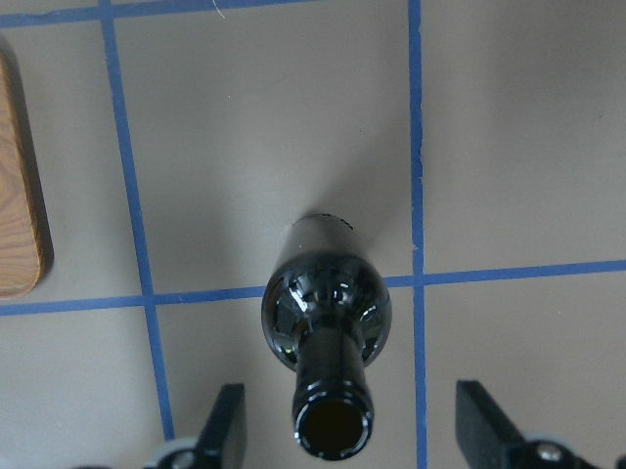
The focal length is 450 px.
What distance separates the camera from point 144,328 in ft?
1.358

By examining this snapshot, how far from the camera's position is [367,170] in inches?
15.12

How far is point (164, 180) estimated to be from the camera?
0.385m

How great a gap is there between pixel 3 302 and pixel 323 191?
305 mm

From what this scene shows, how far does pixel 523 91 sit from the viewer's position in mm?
370

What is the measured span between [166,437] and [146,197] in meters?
0.232

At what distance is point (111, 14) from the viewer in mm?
357

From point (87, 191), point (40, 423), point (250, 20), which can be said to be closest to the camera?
point (250, 20)

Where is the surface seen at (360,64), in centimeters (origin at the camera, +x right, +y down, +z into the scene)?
(3.6, -13.7, 36.6)

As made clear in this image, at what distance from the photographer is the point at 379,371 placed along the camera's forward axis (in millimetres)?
423

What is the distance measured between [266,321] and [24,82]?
0.296 metres

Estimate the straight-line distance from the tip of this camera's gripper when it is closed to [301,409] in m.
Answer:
0.018

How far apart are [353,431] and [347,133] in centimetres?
26.3

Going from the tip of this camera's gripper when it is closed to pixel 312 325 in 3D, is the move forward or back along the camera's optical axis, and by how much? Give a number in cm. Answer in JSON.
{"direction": "forward", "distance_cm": 6.2}

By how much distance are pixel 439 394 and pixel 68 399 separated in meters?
0.350

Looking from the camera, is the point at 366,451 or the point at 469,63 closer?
the point at 469,63

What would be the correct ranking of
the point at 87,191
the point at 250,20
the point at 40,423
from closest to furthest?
the point at 250,20 < the point at 87,191 < the point at 40,423

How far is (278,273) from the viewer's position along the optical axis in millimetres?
259

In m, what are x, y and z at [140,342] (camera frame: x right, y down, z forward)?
(-0.160, 0.099, 0.417)

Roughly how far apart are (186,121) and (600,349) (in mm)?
422

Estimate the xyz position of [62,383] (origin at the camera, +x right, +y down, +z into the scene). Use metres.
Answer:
(-0.237, 0.140, 0.425)

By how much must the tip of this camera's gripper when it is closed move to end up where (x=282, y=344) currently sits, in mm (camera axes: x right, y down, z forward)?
(-29, 0, 78)

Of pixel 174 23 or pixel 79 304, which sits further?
pixel 79 304

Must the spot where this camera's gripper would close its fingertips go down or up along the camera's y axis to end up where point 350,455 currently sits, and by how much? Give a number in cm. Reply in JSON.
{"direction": "down", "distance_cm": 2.4}

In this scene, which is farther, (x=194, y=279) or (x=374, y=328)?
(x=194, y=279)

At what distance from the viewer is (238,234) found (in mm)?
396

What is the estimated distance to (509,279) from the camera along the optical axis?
0.405 metres
